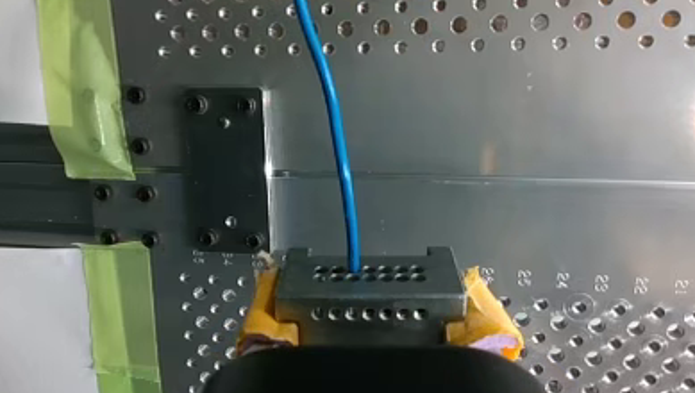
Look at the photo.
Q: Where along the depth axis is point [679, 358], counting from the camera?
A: 287 mm
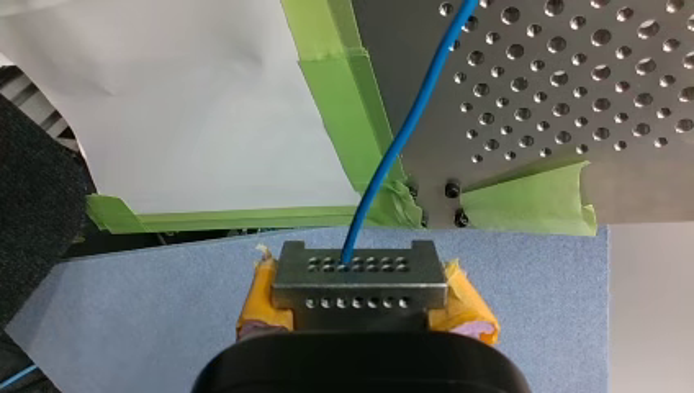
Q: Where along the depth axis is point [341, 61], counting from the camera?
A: 293 mm
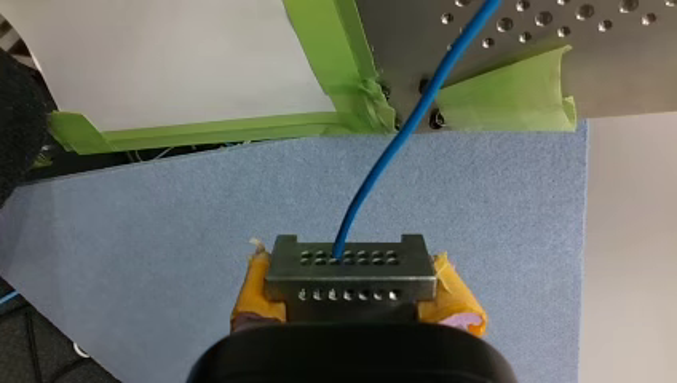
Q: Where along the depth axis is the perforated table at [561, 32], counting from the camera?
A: 271 mm
